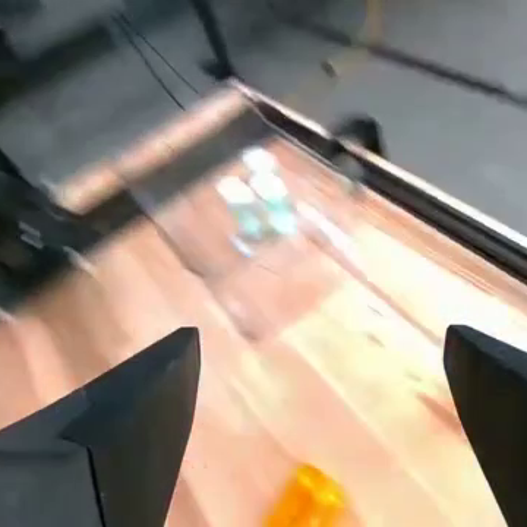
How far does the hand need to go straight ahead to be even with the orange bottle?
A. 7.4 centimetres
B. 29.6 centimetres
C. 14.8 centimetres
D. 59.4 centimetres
C.
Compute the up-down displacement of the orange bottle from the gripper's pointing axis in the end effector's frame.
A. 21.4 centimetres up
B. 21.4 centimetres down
B.
